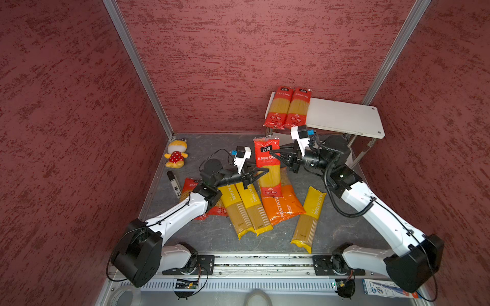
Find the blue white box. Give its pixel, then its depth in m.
(371, 287), 0.701 m
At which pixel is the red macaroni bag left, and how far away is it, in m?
(219, 209), 0.870 m
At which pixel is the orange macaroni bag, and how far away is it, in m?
(288, 205), 0.883 m
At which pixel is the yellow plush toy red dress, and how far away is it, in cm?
(176, 154), 104.4 cm
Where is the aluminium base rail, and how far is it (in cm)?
(241, 273), 74.2 cm
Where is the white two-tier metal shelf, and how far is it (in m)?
(347, 119), 1.327 m
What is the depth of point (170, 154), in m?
1.057
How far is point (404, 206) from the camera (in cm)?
81.0
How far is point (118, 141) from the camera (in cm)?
78.1
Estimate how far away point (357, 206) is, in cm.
49.9
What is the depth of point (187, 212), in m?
0.520
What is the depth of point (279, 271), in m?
0.745
